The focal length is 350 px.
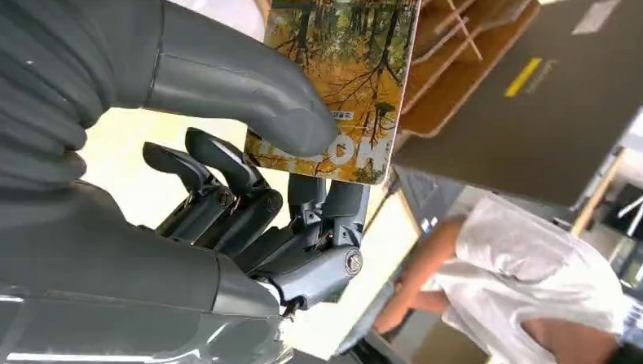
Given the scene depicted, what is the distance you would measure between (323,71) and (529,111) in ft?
1.229

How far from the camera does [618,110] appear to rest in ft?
1.101

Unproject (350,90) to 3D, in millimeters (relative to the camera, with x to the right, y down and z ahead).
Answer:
(10, -32, 122)

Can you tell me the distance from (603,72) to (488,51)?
0.163 m

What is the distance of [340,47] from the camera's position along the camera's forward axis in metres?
0.123

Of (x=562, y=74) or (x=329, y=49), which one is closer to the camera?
(x=329, y=49)

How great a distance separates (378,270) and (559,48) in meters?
0.429

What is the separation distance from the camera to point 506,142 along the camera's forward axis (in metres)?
0.395

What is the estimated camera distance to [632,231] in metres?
2.606

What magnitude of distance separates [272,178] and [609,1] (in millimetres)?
493

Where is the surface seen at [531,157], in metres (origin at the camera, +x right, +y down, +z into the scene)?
(0.219, -0.025, 0.359)

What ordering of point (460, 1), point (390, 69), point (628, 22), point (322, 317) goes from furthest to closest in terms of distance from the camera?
point (322, 317) → point (628, 22) → point (460, 1) → point (390, 69)

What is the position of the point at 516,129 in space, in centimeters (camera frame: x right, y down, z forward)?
(22.5, -6.1, 39.9)

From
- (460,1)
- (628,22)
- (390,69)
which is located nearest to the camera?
(390,69)

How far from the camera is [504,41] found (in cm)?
32.2

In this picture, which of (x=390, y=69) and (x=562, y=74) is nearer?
(x=390, y=69)

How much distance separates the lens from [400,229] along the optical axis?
619mm

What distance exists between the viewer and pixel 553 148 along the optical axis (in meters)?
0.350

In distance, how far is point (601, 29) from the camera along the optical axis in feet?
1.392

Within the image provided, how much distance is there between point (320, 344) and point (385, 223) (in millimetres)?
232

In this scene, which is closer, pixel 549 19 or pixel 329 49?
pixel 329 49

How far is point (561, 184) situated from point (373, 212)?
0.843 ft

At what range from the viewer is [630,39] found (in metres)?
0.386
